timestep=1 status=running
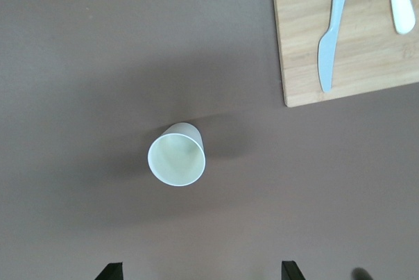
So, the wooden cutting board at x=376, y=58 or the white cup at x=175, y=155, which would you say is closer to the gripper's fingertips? the white cup
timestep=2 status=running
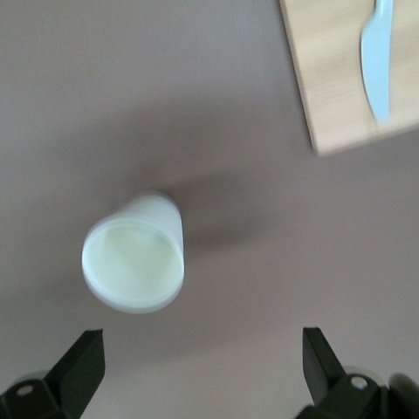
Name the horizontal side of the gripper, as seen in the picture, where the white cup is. left
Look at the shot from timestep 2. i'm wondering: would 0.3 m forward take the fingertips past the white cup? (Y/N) Y
